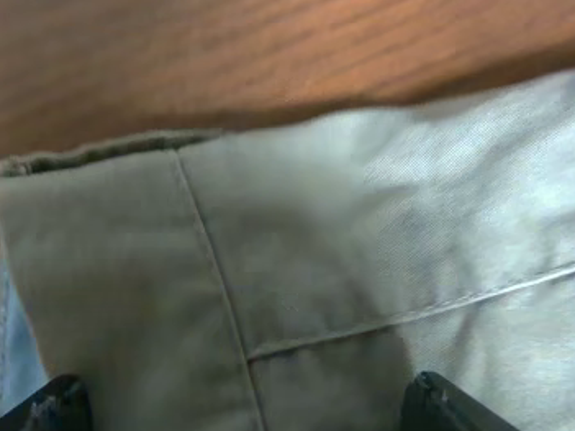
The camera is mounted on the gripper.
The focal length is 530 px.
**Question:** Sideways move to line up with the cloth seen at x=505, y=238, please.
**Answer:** 2.4 inches right

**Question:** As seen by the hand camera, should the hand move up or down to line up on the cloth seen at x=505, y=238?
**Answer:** up

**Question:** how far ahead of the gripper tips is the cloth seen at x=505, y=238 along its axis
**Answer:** 1.6 inches

